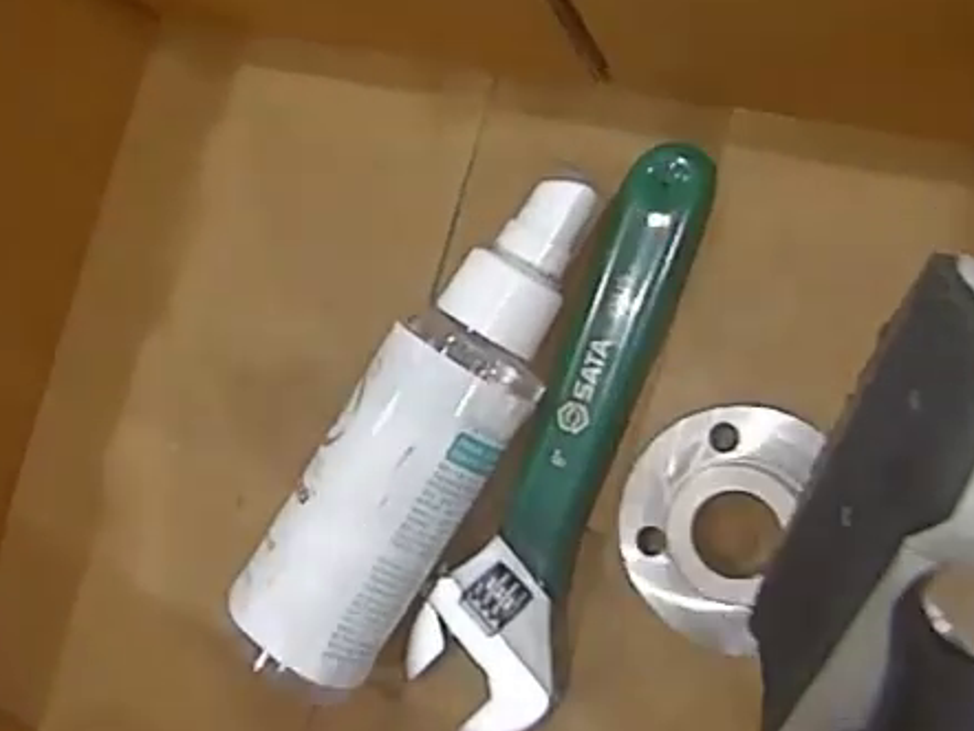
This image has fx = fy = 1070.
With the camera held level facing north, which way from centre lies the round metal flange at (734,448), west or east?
east
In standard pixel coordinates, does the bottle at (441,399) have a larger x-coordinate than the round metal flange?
no
